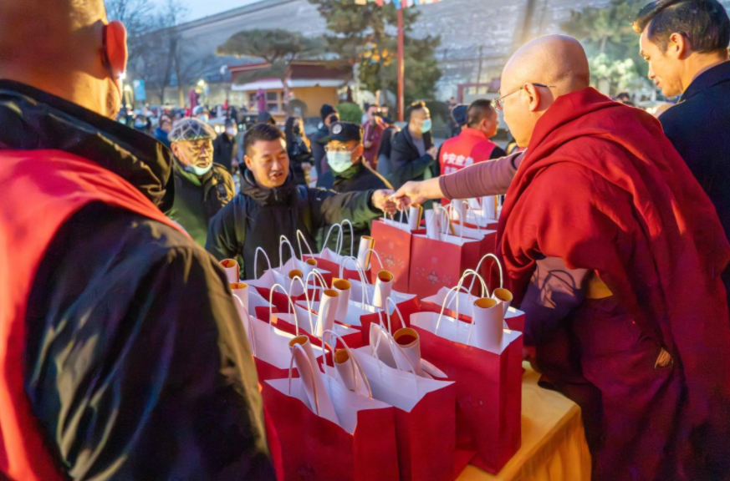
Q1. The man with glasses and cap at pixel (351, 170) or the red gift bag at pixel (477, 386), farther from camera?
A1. The man with glasses and cap.

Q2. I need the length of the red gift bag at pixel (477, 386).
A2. 1.2 feet.

